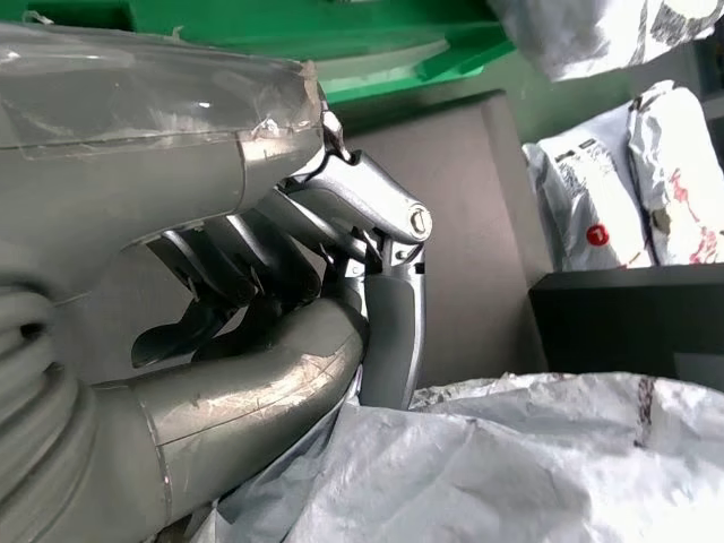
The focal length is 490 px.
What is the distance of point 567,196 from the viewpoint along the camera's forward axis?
39.1 cm

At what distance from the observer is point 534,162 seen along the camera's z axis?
0.388 meters

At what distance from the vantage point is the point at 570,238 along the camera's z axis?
0.401 m

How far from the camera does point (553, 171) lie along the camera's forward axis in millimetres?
388
